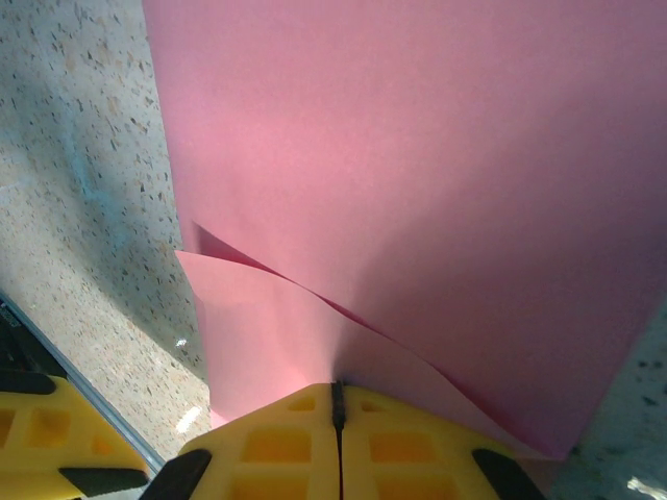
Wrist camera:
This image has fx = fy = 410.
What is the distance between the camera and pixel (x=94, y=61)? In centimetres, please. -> approx. 10.4 centimetres
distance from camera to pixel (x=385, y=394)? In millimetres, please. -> approx. 83 millimetres
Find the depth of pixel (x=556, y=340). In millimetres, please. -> approx. 56 millimetres
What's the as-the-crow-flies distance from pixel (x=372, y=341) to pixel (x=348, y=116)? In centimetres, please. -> approx. 4.2 centimetres
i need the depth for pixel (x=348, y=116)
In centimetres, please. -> approx. 6.3 centimetres
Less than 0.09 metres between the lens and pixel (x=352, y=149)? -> yes
